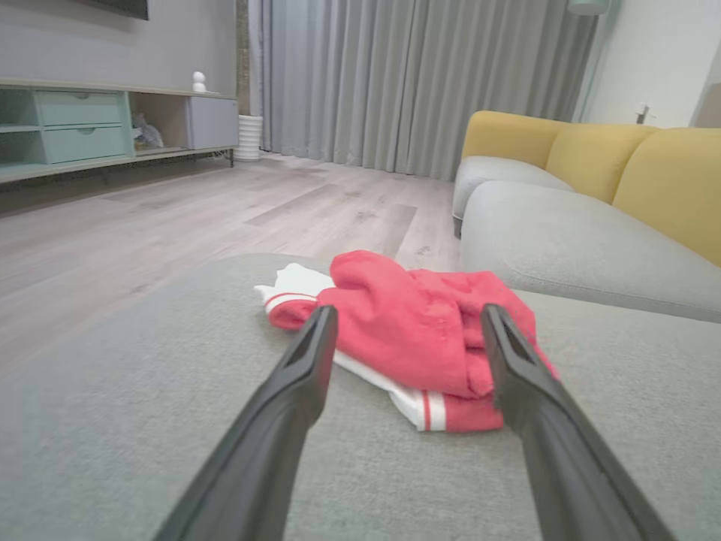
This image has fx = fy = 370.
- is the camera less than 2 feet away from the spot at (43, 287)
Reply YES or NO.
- NO.
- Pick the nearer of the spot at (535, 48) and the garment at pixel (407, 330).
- The garment at pixel (407, 330).
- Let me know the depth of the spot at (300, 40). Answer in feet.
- 11.2 feet.
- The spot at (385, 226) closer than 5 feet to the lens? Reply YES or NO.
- NO.
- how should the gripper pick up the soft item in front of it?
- pinch a raised fold near the middle and lift slowly so it doesn't slip out.
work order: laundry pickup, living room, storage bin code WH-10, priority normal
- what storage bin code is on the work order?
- the storage bin code is WH-10.
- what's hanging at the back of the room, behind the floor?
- long grey curtains
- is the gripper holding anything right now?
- nothing, its fingers are open
